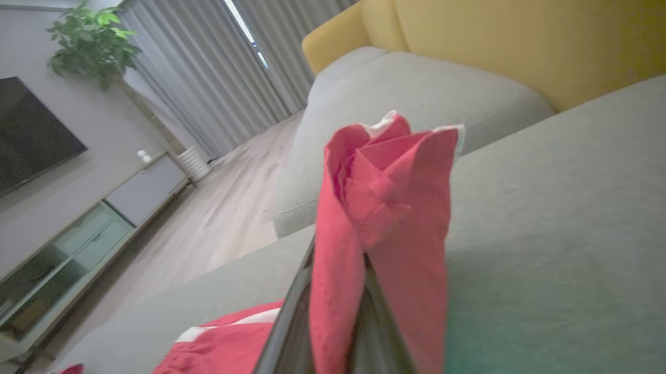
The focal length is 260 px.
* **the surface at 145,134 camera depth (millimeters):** 2844
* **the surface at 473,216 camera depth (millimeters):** 218
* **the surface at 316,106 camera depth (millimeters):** 1023
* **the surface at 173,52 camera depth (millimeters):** 3000
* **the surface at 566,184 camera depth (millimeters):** 200
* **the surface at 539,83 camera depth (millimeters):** 434
